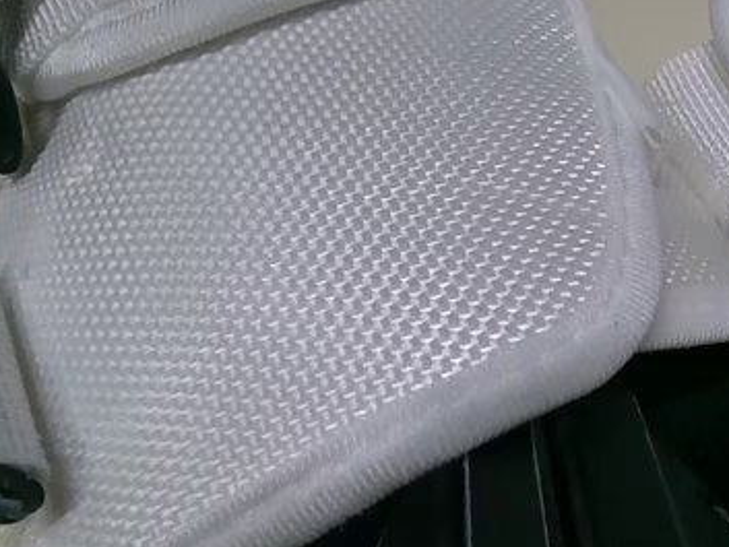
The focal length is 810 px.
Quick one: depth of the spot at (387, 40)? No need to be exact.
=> 9 centimetres
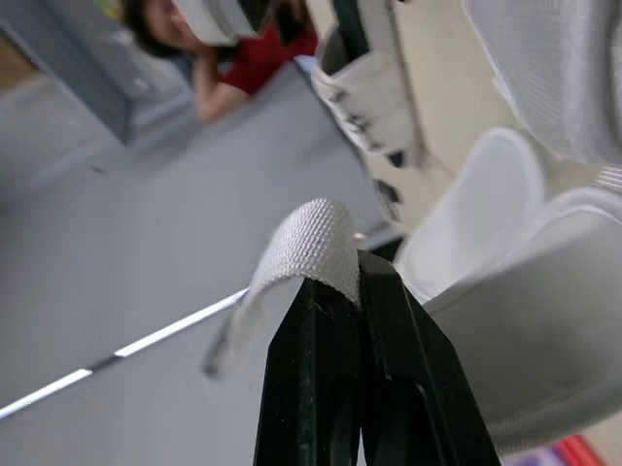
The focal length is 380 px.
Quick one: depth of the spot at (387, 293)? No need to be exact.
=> 7 centimetres
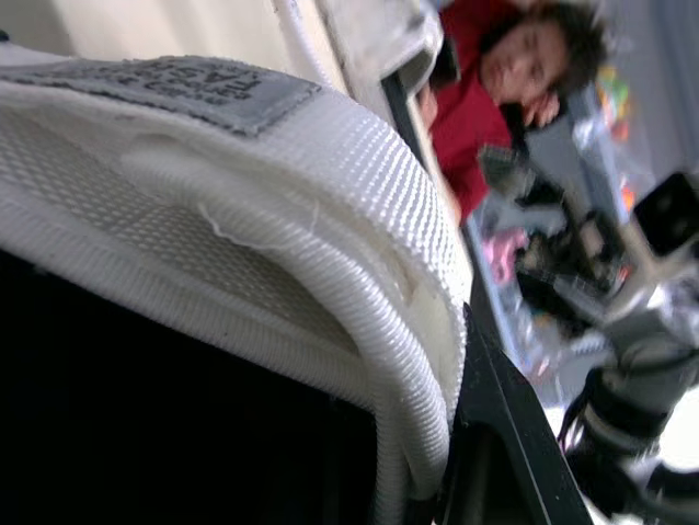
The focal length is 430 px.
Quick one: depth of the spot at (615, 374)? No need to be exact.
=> 31 centimetres
